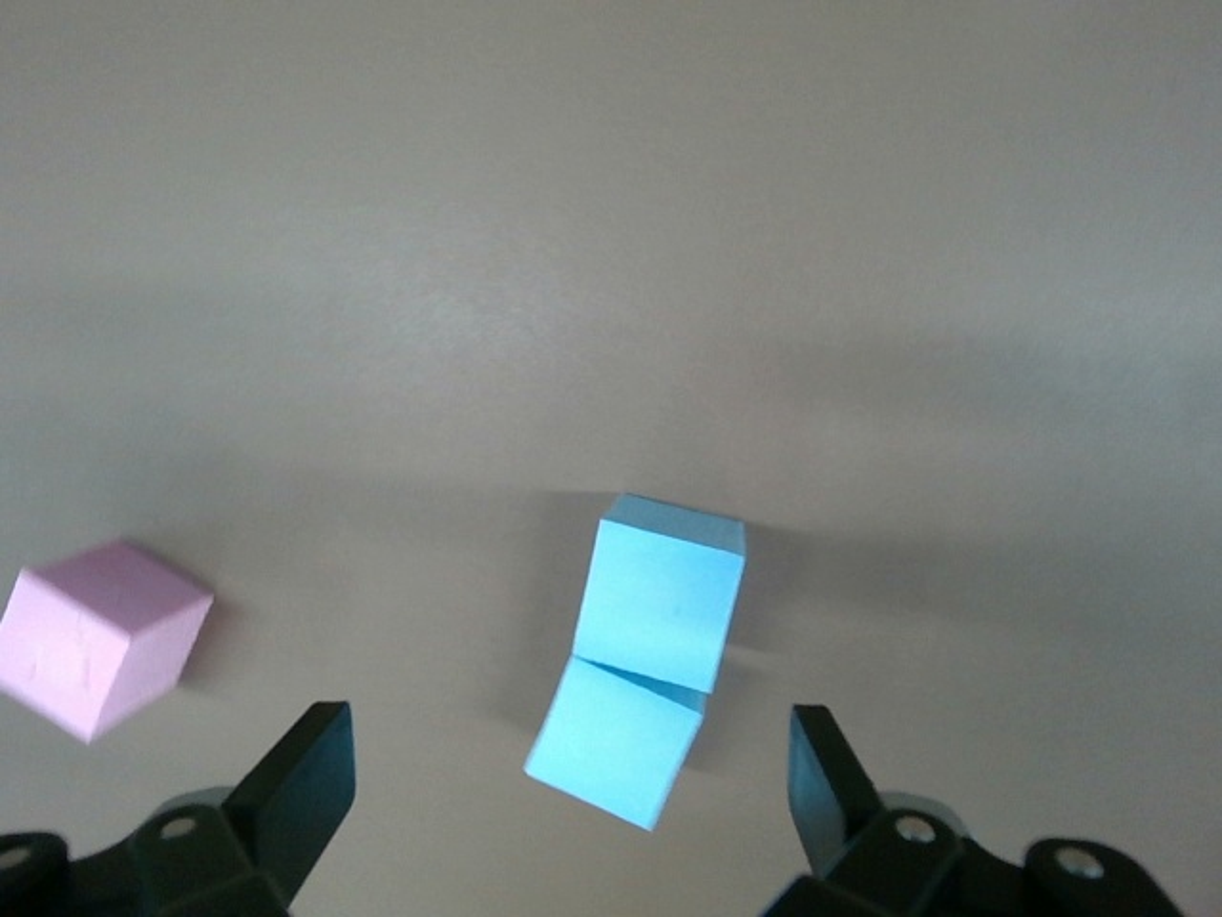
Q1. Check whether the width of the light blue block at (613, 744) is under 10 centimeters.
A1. Yes

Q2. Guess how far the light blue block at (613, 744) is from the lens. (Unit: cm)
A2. Looking through the camera, the light blue block at (613, 744) is about 31.4 centimeters away.

